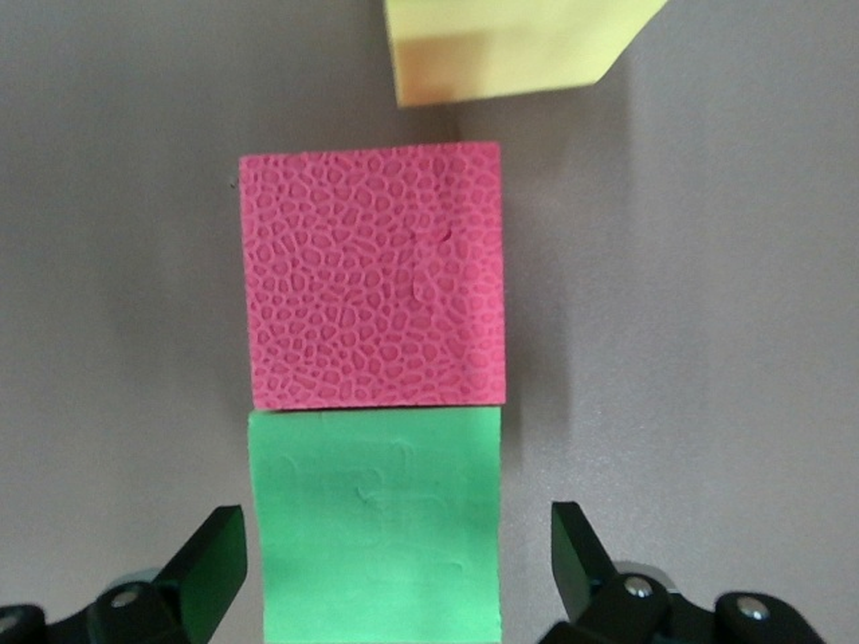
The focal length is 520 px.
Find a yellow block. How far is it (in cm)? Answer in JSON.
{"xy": [458, 50], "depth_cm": 13.9}
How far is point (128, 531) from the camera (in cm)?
19.4
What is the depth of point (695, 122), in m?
0.172
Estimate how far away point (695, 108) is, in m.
0.171
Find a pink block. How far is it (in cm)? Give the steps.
Location: (373, 267)
Endpoints: (246, 280), (502, 273)
Span in the image = sqrt((502 - 246)^2 + (280 - 273)^2) = 256 px
Real span ≈ 5.6 cm
Distance = focal length * real span / span in the image = 520 * 5.6 / 256 = 11.4 cm
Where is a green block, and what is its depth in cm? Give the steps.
Location: (377, 499)
Endpoints: (259, 525), (497, 525)
Span in the image = 497 - 259 = 238 px
Real span ≈ 5.5 cm
Distance = focal length * real span / span in the image = 520 * 5.5 / 238 = 12.0 cm
